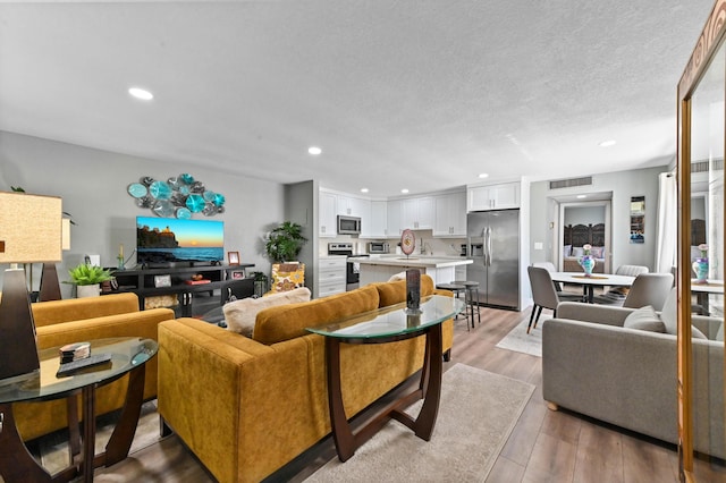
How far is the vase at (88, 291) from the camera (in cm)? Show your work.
Edges: (76, 292), (100, 289)
Actual size across the line of sight ~ 24.3 cm
Apparent size = sqrt((100 - 76)**2 + (292 - 289)**2) = 24 px
Focal length ~ 280 px
Depth = focal length * actual size / apparent size = 280 * 24.3 / 24 = 283.5 cm
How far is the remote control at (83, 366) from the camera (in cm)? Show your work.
Edges: (56, 373), (111, 356)
Actual size across the line of sight ~ 26.4 cm
Apparent size = sqrt((111 - 56)**2 + (373 - 356)**2) = 58 px
Depth = focal length * actual size / apparent size = 280 * 26.4 / 58 = 127.4 cm
